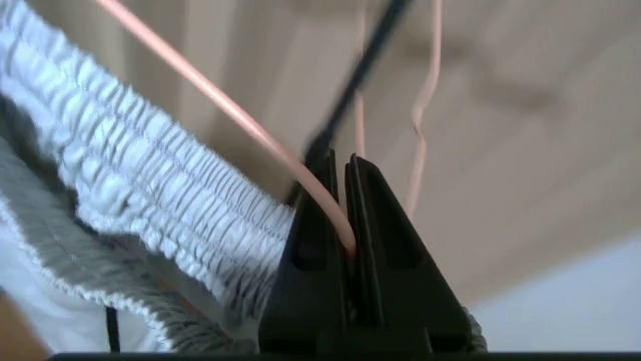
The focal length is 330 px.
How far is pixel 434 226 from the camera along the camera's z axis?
937mm

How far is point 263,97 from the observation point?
26.28 inches

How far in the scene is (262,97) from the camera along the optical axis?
66.8cm

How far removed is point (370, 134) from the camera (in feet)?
2.361

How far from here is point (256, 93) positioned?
0.664 metres

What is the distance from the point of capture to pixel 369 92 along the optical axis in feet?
2.028

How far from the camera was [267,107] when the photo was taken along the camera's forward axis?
0.684 m
